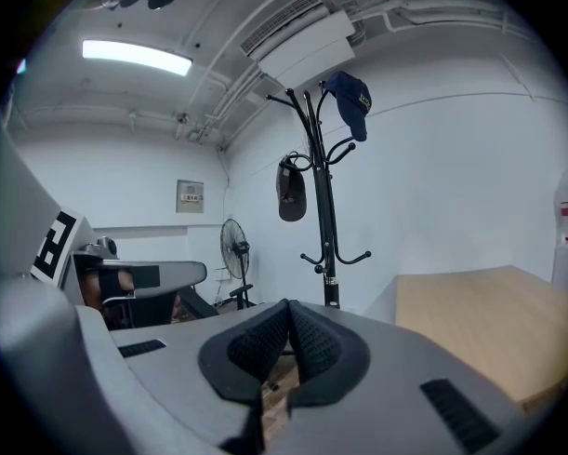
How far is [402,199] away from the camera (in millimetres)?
899

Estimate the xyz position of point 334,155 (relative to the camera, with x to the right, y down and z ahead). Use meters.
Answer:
(0.501, -0.725, 1.284)

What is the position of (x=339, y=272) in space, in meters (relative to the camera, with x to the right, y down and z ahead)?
(0.527, 0.422, 1.239)

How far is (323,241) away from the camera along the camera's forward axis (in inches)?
17.41

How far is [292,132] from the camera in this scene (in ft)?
5.404

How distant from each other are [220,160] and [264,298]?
9.262 ft

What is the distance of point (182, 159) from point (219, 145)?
2.883 feet

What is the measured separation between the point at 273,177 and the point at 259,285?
5.272ft

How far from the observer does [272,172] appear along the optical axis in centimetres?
188.2

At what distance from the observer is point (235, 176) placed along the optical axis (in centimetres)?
255.3

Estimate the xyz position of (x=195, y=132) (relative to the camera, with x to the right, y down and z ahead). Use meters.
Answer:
(-1.671, -1.792, 2.128)

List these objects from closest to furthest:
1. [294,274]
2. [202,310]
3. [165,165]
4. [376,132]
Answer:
[202,310] < [376,132] < [294,274] < [165,165]

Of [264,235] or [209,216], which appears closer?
[264,235]

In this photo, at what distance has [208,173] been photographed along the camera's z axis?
8.272 feet

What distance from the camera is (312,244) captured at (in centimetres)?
145.2

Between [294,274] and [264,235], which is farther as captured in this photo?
[264,235]

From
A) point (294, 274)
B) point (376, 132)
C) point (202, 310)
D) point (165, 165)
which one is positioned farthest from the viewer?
point (165, 165)

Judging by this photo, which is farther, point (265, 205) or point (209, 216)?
point (209, 216)

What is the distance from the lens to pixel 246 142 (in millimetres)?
2333

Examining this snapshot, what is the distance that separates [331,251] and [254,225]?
5.978 feet

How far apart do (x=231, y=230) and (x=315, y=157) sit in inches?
66.90

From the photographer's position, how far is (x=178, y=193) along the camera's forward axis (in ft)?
6.850

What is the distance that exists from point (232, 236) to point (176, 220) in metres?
1.113
